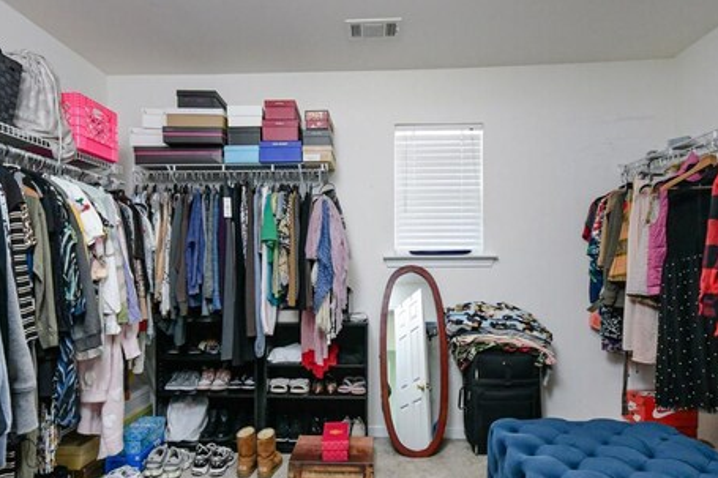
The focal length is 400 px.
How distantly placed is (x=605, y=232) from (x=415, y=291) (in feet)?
3.76

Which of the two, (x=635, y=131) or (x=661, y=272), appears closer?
(x=661, y=272)

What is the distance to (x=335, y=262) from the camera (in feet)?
7.59

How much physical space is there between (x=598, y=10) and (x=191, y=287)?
2667 millimetres

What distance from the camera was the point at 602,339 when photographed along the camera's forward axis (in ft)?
8.10

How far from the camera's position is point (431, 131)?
2.78 metres

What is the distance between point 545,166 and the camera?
2.72 metres

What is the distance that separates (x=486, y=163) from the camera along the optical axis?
2738mm

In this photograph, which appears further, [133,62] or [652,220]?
[133,62]

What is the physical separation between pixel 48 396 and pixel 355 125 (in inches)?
88.0

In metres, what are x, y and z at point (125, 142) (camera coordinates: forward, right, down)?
(2.77, -1.63, -0.66)

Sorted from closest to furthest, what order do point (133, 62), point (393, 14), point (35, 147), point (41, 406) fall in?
point (41, 406), point (35, 147), point (393, 14), point (133, 62)

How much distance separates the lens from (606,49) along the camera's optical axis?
2.58m

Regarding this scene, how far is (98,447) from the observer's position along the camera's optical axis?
1.94 m

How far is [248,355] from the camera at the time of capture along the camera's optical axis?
2303 mm

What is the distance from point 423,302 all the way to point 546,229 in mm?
953

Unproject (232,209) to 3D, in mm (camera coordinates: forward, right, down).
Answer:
(2341, -751, -167)

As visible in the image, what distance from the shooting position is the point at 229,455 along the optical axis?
219 centimetres

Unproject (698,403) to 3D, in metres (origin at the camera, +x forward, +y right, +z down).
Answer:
(1.73, 1.50, 0.73)

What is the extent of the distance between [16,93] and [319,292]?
1655mm

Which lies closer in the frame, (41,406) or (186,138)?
(41,406)

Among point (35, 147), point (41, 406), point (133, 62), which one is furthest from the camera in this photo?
point (133, 62)

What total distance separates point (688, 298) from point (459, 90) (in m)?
1.77
